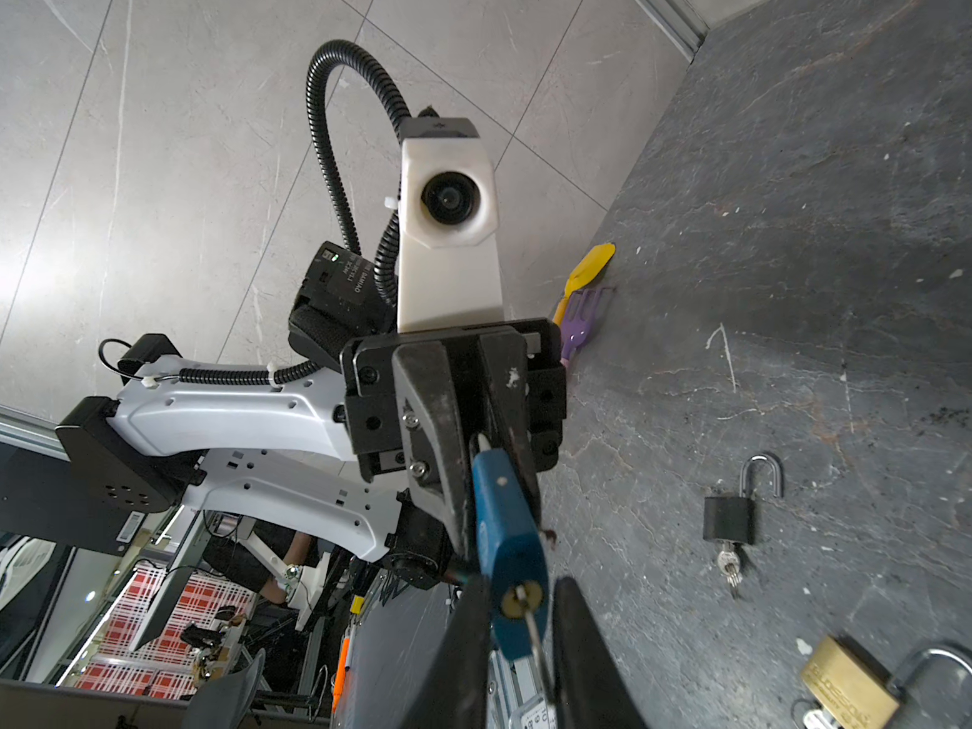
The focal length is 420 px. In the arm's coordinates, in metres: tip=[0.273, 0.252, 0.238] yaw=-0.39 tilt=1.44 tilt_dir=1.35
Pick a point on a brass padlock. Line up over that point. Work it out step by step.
Brass padlock: at (862, 701)
Spot straight below the gripper: (526, 597)
Gap right in the picture ~ -0.018 m, after correcting for the viewing angle (in raw pixels, the point is right of the landing spot)
Gap up in the picture ~ 0.015 m, after correcting for the viewing angle (in raw pixels, the point is below the landing spot)
Picture right, in the arm's axes = (cos(yaw), sin(yaw)) = (cos(-0.39), sin(-0.39)) = (0.925, -0.380)
Picture up, in the arm's axes = (-sin(yaw), cos(yaw)) = (0.380, 0.925)
Move = gap right * picture right + gap up * picture up = -0.018 * (0.925, -0.380) + 0.015 * (0.380, 0.925) = (-0.011, 0.021) m
Goal = tip + move = (0.273, 0.252) + (-0.011, 0.021) = (0.262, 0.273) m
Distance to move = sqrt((-0.011)**2 + 0.021**2) = 0.024 m
Lined up before moving (within 0.02 m)? 0.024 >= 0.02, so no
